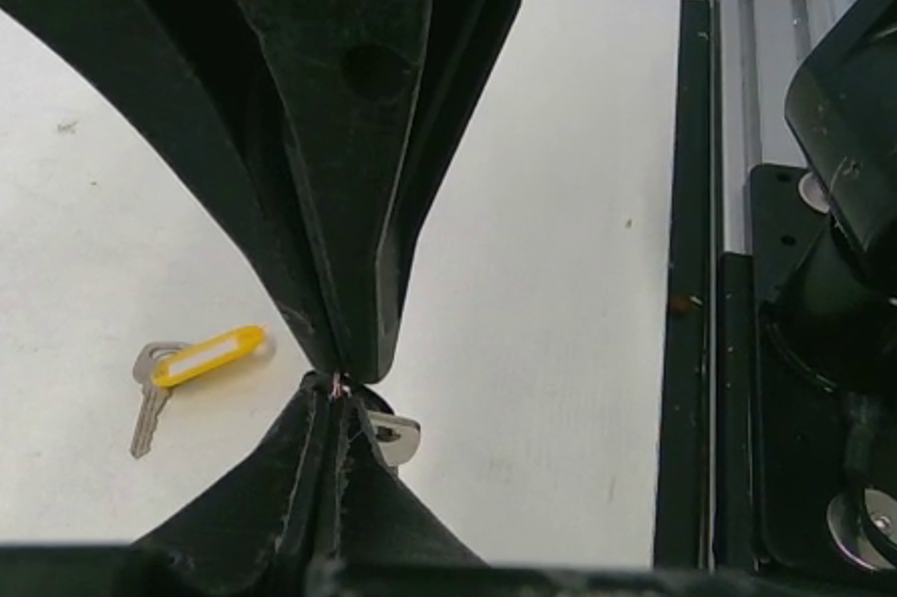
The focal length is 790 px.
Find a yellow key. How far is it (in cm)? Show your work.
Pixel: (230, 346)
Opposite edges: (152, 379), (264, 331)
Size in pixels = sqrt((264 - 152)^2 + (379 - 331)^2) = 122 px
Physical size ≈ 4.9 cm
Depth = focal length * physical size / size in pixels = 790 * 4.9 / 122 = 31.7 cm
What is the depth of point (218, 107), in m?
0.098
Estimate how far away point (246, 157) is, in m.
0.107
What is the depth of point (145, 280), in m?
0.363
